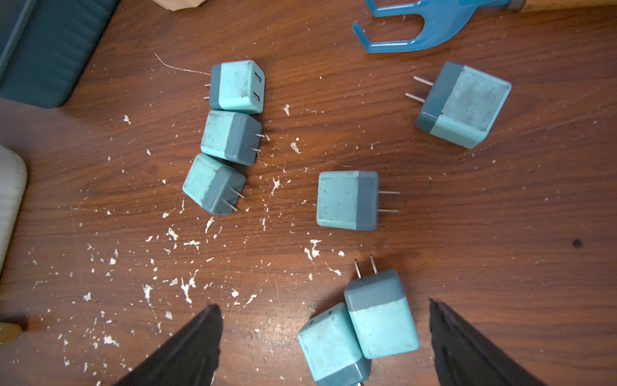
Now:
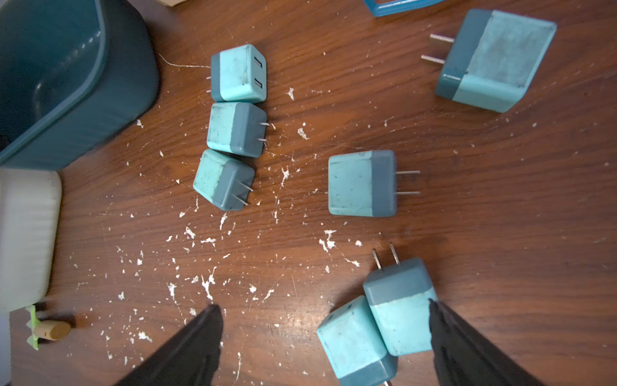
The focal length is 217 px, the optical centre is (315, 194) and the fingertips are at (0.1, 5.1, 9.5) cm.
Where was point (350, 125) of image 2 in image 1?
[340, 144]
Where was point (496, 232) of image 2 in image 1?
[460, 250]
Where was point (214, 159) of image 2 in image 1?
[207, 163]
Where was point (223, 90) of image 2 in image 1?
[221, 99]
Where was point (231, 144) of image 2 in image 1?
[226, 151]
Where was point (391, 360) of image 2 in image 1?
[365, 363]
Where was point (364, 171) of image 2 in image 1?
[351, 189]
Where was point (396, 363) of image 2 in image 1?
[369, 366]
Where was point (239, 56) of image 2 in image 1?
[241, 69]
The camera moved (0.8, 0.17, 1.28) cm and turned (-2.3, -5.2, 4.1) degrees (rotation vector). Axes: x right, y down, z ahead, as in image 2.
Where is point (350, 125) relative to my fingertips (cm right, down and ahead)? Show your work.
Same point in image 1: (340, 144)
Lens distortion: small
Corrected for the turn = (340, 144) rotated by (2.3, 5.2, -4.1) degrees = (357, 132)
Shift in x = 357 - 350 = 7 px, too small to triangulate
Estimated depth ~ 18.0 cm
Right of the camera ~ 2.9 cm
Down from the camera ~ -5.4 cm
From the fingertips = (right, down, depth) - fingertips = (2.9, -5.4, 18.0) - (0.1, 5.1, 9.5) = (2.8, -10.5, 8.5) cm
If I closed now, would that point be between the fingertips? no
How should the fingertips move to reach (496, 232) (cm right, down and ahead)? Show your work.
Same point in image 1: (460, 250)
Lens distortion: small
Corrected for the turn = (460, 250) rotated by (2.3, 5.2, -4.1) degrees = (493, 233)
Shift in x = 493 - 496 = -3 px, too small to triangulate
Estimated depth ~ 14.1 cm
Right of the camera ~ 11.7 cm
Down from the camera ~ 2.3 cm
From the fingertips = (right, down, depth) - fingertips = (11.7, 2.3, 14.1) - (0.1, 5.1, 9.5) = (11.6, -2.8, 4.6) cm
If I closed now, would that point be between the fingertips? no
